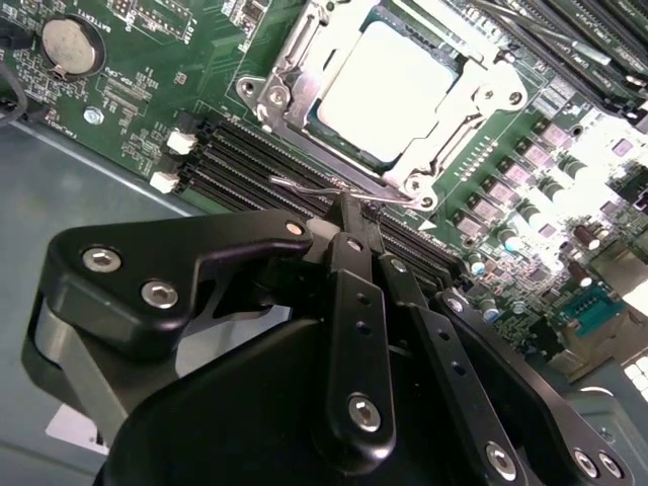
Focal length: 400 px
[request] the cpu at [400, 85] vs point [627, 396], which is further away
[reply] Point [627, 396].
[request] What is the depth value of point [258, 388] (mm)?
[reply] 68 mm.
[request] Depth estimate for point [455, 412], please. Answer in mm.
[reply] 72 mm.
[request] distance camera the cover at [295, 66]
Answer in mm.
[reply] 154 mm.
